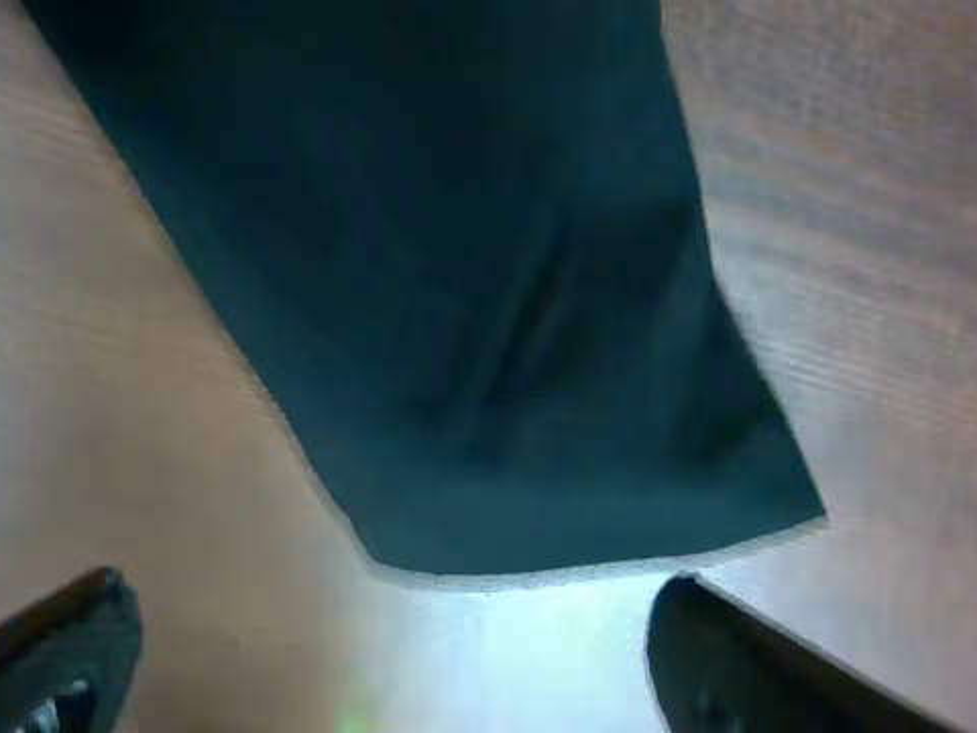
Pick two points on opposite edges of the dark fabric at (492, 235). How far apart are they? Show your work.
Real size ≈ 11.3 cm
Endpoints: (224, 323), (692, 171)
Size in the image = sqrt((692 - 224)^2 + (323 - 171)^2) = 492 px
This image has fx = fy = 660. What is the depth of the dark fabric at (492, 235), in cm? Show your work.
Depth = focal length * real size / size in the image = 660 * 11.3 / 492 = 15.2 cm
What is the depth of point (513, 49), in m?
0.13
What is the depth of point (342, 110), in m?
0.13
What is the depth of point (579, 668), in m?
0.24
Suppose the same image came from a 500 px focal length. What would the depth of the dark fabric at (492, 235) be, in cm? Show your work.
Depth = focal length * real size / size in the image = 500 * 11.3 / 492 = 11.5 cm
